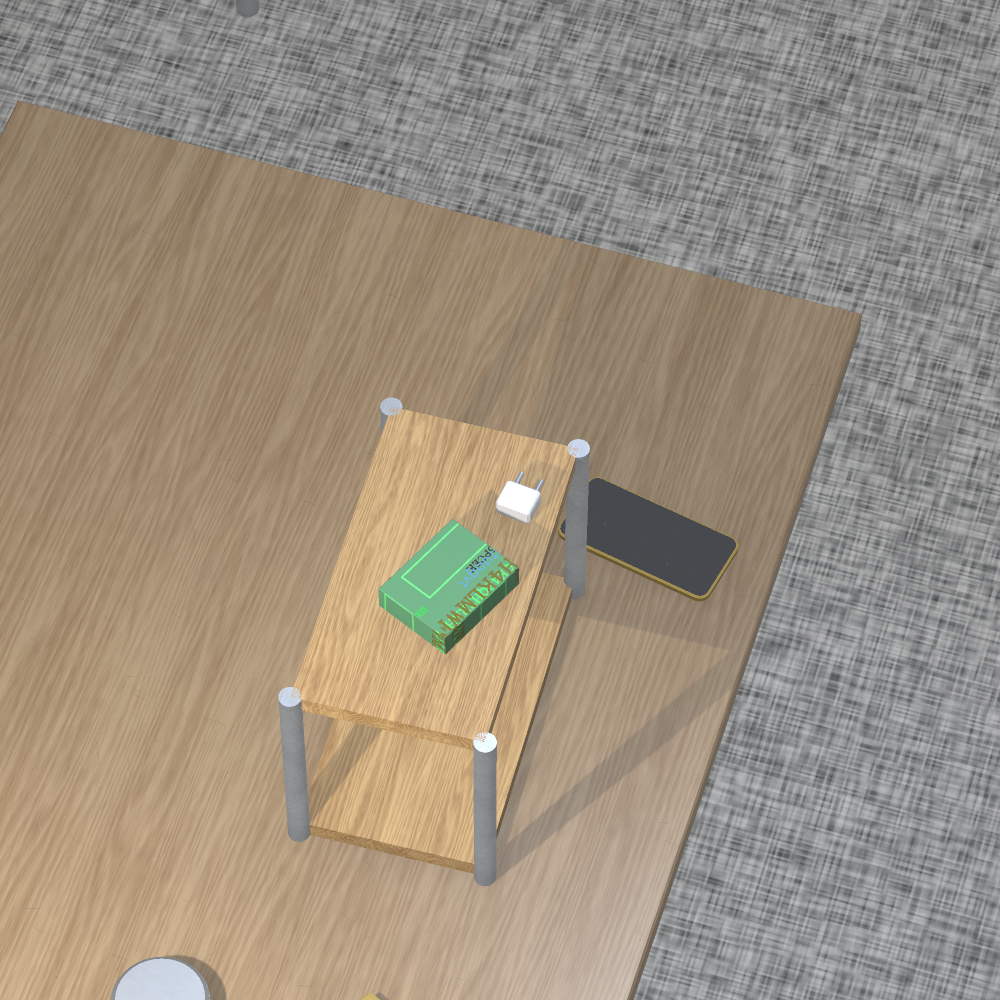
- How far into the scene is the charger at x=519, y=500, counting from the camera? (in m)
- 3.83 m.
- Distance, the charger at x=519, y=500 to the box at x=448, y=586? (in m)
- 0.11 m.
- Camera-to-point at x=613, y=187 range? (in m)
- 5.28 m.
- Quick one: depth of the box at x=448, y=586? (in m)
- 3.77 m.
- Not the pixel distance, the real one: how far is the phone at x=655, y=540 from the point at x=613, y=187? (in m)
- 1.26 m.
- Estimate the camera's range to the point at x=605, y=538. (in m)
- 4.09 m.
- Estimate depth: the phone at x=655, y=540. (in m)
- 4.09 m.
